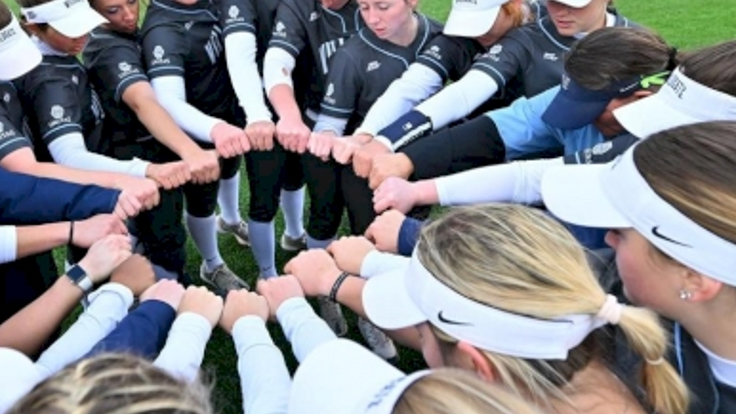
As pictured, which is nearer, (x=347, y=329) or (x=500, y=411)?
(x=500, y=411)

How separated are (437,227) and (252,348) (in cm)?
77

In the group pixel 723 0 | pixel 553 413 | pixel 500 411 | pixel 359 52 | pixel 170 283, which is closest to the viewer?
pixel 500 411

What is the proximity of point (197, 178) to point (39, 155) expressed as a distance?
0.93m

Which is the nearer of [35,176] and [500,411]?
[500,411]

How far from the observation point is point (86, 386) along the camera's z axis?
100 cm

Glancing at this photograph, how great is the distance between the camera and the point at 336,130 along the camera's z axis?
12.3 feet

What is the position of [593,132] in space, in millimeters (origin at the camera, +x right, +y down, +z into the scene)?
(949, -317, 2884)

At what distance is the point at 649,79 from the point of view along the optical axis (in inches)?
104

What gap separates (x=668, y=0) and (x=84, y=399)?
10.4m

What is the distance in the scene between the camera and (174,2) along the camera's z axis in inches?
146

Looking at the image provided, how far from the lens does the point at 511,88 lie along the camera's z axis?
363cm

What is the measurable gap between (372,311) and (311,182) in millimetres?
1757

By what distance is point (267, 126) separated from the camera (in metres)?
3.44

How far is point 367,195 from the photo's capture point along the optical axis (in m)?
3.39

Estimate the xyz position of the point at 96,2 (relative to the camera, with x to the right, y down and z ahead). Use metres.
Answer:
(-1.51, -1.13, 3.41)

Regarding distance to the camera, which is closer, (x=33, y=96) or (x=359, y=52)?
(x=33, y=96)

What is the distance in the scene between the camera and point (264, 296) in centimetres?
247

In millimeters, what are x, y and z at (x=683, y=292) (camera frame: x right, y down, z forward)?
(772, 214, 1699)

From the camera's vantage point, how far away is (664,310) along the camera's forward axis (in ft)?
5.86

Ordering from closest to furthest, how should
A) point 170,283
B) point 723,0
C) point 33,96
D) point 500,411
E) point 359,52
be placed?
point 500,411 < point 170,283 < point 33,96 < point 359,52 < point 723,0

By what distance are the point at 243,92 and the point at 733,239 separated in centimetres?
268

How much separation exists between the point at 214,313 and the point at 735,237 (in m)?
1.58
